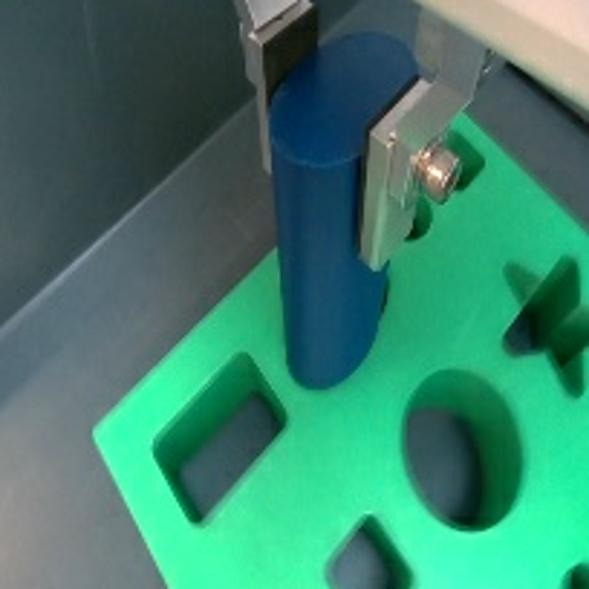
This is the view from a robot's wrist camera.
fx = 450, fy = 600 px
Operator: Is the surface at (379, 535) or is the surface at (581, 209) the farther one from the camera?
Robot: surface at (581, 209)
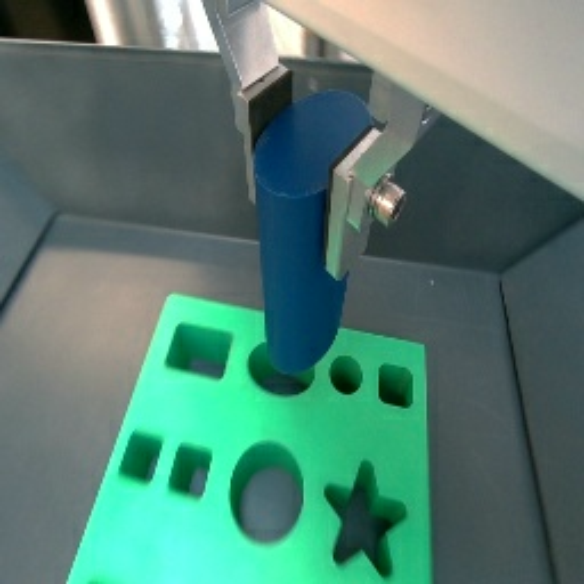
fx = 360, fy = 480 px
Operator: Is the surface at (274, 83) or is the surface at (124, 272) the farther one from the camera?
Robot: surface at (124, 272)
